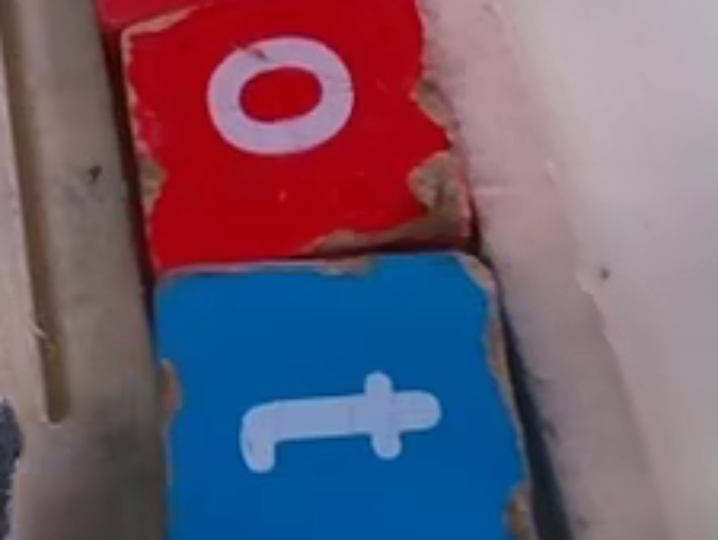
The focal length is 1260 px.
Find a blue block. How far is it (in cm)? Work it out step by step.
Location: (349, 480)
Opposite edges: (170, 455), (517, 424)
Apparent span = √((517 - 170)² + (455 - 424)²) = 348 px
Physical span ≈ 2.8 cm
Depth = focal length × physical span / apparent span = 1260 × 2.8 / 348 = 10.1 cm
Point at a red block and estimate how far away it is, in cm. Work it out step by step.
Location: (295, 135)
Opposite edges: (137, 146), (434, 106)
Apparent span = √((434 - 137)² + (146 - 106)²) = 300 px
Physical span ≈ 2.8 cm
Depth = focal length × physical span / apparent span = 1260 × 2.8 / 300 = 11.8 cm
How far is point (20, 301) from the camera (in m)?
0.12
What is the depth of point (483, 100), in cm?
12.7
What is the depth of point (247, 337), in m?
0.11
